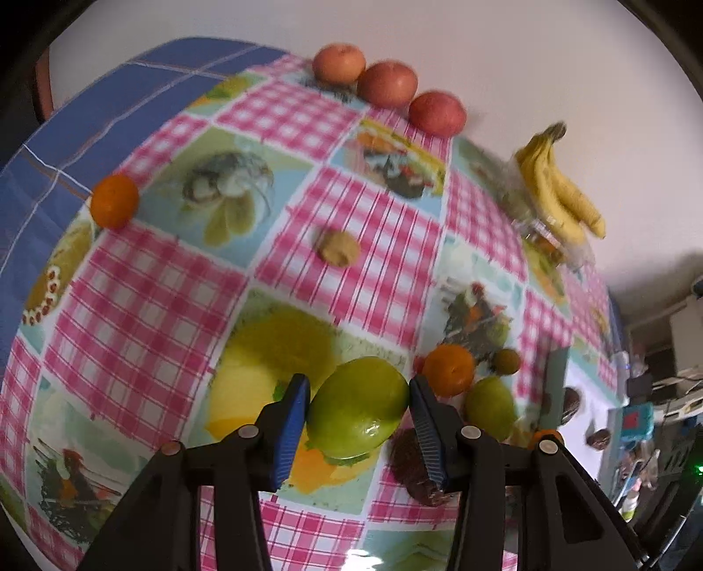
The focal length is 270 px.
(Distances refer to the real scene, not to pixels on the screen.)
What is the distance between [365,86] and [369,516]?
17.18 inches

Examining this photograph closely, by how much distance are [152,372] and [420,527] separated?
8.12 inches

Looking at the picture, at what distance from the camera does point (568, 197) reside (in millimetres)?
264

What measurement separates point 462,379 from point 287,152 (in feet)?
0.74

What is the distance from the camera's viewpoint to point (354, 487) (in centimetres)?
14.1

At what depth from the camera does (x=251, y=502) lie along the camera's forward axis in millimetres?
47

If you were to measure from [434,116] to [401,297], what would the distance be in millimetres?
253

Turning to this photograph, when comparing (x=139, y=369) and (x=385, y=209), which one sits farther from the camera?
(x=385, y=209)

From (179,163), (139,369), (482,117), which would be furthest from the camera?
(482,117)

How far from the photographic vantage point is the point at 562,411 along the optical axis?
0.635 feet

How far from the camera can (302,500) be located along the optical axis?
0.13 m

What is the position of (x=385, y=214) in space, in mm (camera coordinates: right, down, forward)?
(25, -79, 216)

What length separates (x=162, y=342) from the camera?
127 mm

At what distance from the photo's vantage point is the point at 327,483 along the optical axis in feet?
0.45

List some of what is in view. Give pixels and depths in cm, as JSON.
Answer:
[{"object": "dark brown fruit", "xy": [413, 466], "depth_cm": 14.1}, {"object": "smooth green rounded fruit", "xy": [358, 406], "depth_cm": 10.1}]

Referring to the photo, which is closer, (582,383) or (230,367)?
(230,367)

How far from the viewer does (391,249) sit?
8.17 inches

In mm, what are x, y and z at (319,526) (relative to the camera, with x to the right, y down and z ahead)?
(-22, 134, 124)
